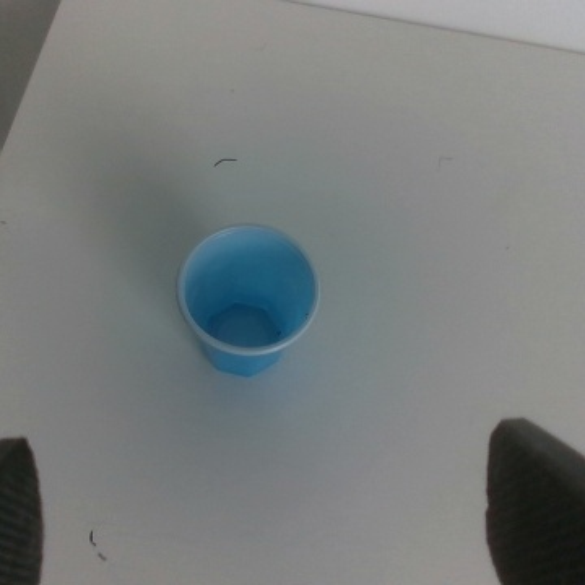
The side offset from the fingertips to the cup seen at (247, 301) works out to 0.1 in left.
The cup seen at (247, 301) lies ahead of the gripper tips, along the gripper axis, by 12.2 in.
